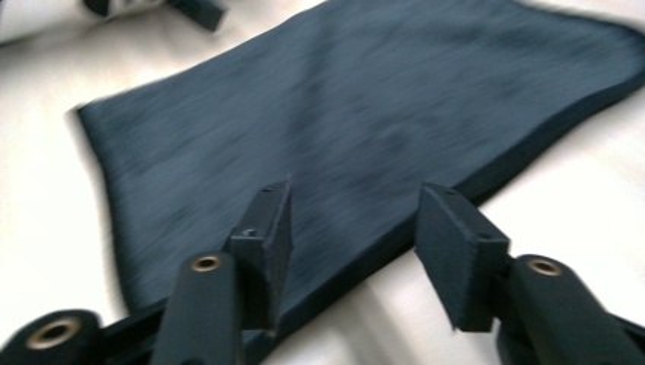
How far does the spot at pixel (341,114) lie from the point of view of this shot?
Approximately 18.9 centimetres
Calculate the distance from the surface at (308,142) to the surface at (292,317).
Approximately 9.1 centimetres
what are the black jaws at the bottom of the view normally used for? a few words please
gripping and picking things up
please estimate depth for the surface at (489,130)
Approximately 17.0 centimetres
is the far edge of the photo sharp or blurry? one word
blurry
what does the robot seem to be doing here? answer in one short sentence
it seems to be handling a piece of dark blue cloth on a pale surface.
